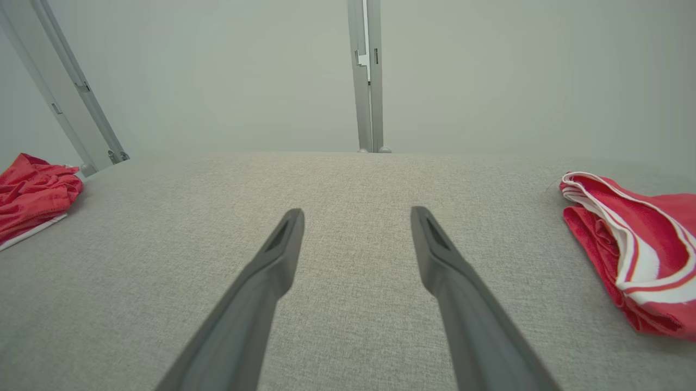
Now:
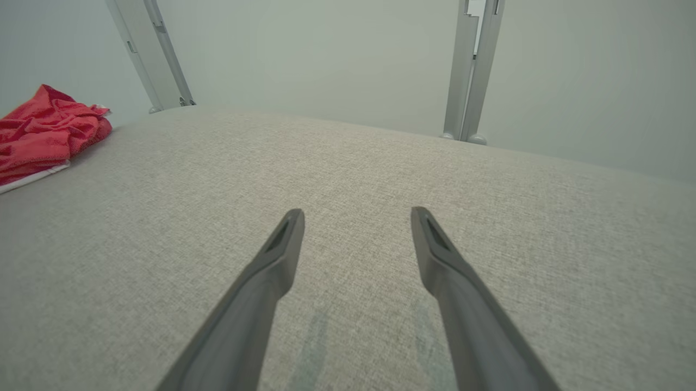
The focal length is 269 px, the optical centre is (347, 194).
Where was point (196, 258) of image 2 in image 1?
[223, 237]
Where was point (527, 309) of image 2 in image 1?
[394, 217]
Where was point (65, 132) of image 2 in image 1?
[63, 188]
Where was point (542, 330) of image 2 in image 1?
[400, 223]
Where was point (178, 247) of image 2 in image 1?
[207, 236]
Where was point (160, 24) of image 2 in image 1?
[82, 84]
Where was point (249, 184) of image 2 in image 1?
[237, 197]
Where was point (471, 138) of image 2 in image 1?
[380, 150]
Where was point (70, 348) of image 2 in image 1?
[165, 293]
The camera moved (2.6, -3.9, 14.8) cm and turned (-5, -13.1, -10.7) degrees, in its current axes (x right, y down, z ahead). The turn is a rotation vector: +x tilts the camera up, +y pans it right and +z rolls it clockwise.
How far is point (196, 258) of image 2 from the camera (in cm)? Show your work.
In image 1: (223, 237)
Lens distortion: small
With the camera's turn undone = (223, 237) rotated by (5, 13.1, 10.7) degrees = (289, 195)
Disparity in x = 289 − 196 = 93 px
Pixels from centre = 289 − 347 = -58 px
Depth = (focal length × move right − pixels from centre × move ahead) ÷ disparity = (269 × 2.6 − (-58) × 14.8) ÷ 93 = (699.4 − (-858.4)) ÷ 93 = 1557.8 ÷ 93 = 16.8 cm
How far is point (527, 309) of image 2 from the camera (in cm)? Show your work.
In image 1: (394, 217)
Lens distortion: small
With the camera's turn undone = (394, 217) rotated by (5, 13.1, 10.7) degrees = (457, 209)
Disparity in y = 209 − 309 = -100 px
Pixels from centre = 209 − 194 = 15 px
Depth = (focal length × move down − pixels from centre × move ahead) ÷ disparity = (269 × (-3.9) − 15 × 14.8) ÷ (-100) = (-1049.1 − 222) ÷ (-100) = -1271.1 ÷ (-100) = 12.7 cm
